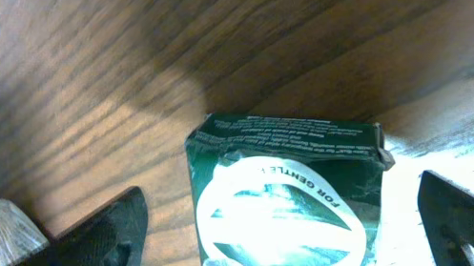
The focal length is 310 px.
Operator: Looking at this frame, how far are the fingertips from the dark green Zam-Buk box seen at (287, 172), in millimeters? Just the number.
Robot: 19
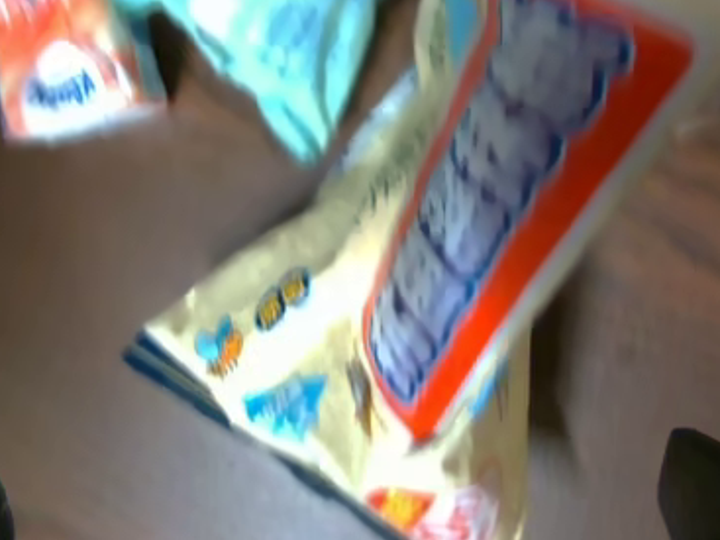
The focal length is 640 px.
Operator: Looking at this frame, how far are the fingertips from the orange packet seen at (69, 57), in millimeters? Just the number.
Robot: 160
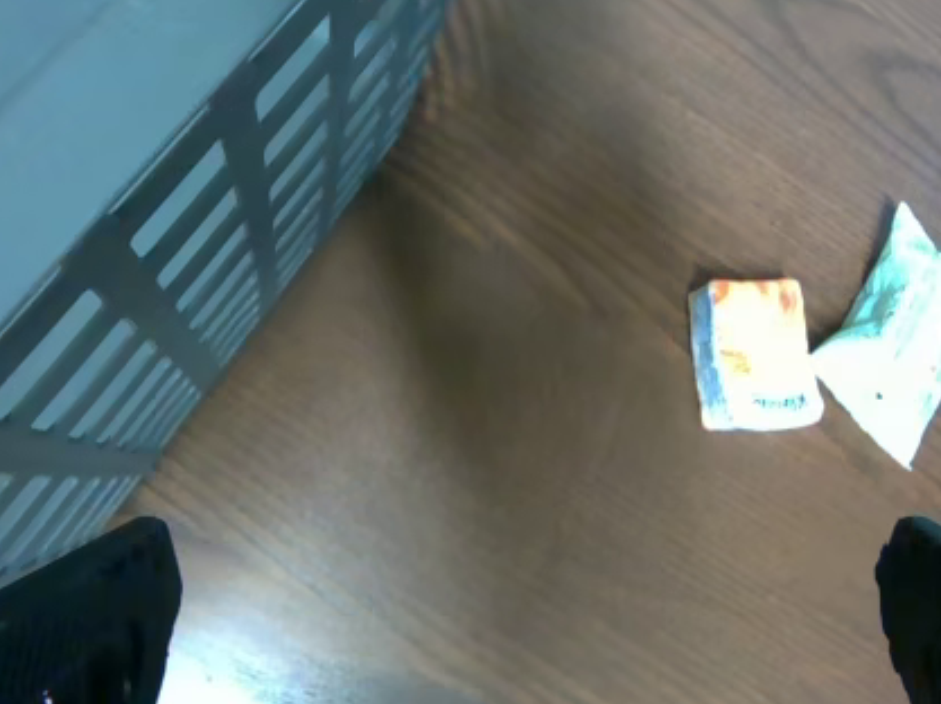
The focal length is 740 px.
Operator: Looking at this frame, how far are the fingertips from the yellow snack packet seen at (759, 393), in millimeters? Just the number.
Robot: 291
